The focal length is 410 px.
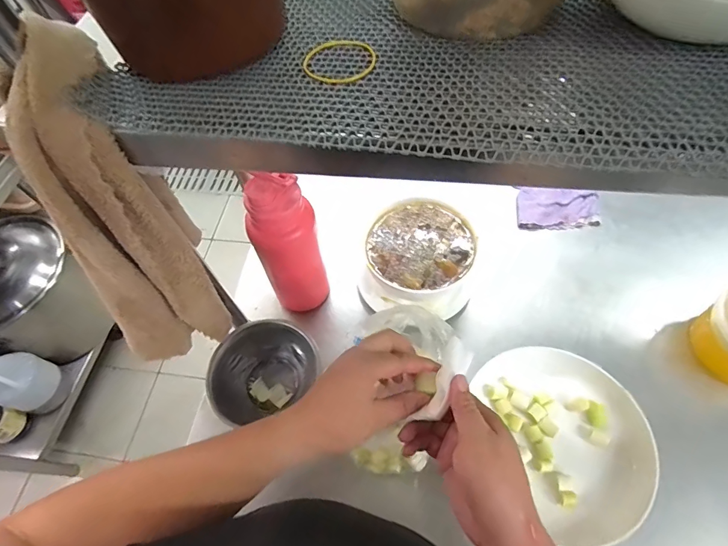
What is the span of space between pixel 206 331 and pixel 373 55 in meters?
0.349

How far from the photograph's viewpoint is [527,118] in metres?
0.235

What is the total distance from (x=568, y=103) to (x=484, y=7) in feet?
0.278

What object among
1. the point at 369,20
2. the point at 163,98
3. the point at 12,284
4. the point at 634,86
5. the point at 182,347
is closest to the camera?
the point at 634,86

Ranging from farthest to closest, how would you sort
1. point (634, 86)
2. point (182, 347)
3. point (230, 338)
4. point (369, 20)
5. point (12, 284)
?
point (12, 284)
point (230, 338)
point (182, 347)
point (369, 20)
point (634, 86)

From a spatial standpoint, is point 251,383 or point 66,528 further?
point 251,383

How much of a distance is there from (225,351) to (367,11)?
46.1 centimetres

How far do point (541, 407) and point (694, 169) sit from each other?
16.14 inches

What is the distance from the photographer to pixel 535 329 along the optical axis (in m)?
0.630

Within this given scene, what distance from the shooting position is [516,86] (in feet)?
0.823

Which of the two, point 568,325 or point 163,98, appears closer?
point 163,98

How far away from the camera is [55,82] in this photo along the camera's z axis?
257 millimetres

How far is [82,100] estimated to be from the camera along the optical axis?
259 millimetres

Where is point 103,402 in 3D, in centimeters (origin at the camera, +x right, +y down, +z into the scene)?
(-102.0, 50.8, 159.0)

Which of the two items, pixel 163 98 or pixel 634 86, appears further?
pixel 163 98

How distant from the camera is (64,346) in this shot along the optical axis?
4.614 feet

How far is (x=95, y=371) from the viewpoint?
160.5 centimetres

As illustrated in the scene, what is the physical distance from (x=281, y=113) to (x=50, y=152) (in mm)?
155

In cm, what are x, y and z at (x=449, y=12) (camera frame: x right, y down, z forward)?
(5.6, -17.0, 26.5)

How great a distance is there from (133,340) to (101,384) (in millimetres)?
1504

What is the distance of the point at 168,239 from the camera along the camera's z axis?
0.360 meters

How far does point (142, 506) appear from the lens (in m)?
0.312

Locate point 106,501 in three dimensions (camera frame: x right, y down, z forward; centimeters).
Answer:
(-19.5, 17.3, 30.7)
